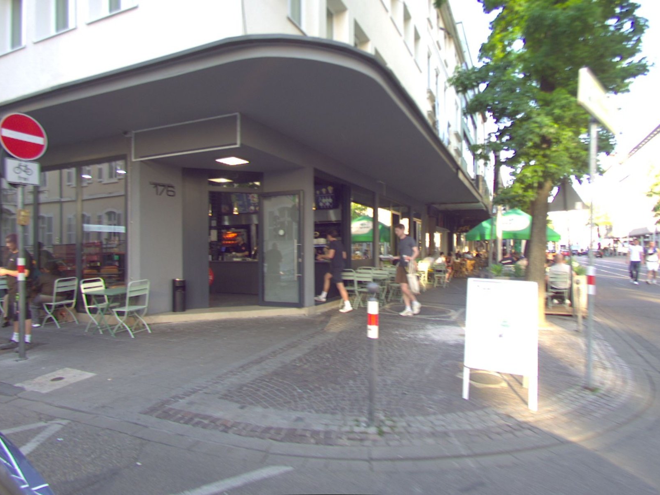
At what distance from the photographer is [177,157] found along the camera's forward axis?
24.8ft

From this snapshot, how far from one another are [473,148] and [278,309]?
518cm

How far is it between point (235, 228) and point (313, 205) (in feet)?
22.2

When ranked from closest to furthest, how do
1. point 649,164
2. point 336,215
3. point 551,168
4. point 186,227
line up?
point 551,168 → point 186,227 → point 336,215 → point 649,164

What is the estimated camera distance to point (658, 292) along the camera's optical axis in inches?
579

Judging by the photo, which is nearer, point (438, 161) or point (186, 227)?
point (186, 227)

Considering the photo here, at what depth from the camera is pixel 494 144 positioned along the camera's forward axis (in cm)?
761

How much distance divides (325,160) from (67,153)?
5204mm

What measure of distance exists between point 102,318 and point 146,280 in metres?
1.61

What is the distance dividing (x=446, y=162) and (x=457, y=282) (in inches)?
361

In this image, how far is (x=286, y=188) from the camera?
28.0 feet

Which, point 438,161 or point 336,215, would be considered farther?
point 336,215

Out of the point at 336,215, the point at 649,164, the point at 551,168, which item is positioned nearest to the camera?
the point at 551,168

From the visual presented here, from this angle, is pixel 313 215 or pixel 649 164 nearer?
pixel 313 215

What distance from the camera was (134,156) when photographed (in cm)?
737

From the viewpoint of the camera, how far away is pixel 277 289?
8629mm

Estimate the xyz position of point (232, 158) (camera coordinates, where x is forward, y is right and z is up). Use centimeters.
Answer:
(734, -175, 155)

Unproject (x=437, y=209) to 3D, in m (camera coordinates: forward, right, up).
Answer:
(20.79, 5.44, 1.87)

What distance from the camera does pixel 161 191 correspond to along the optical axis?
7.70 metres

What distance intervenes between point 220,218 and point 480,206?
12.9m

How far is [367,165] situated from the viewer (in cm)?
1035

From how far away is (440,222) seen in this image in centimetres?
2575

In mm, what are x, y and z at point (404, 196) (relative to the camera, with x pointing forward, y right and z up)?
(15387, 2782, 1849)
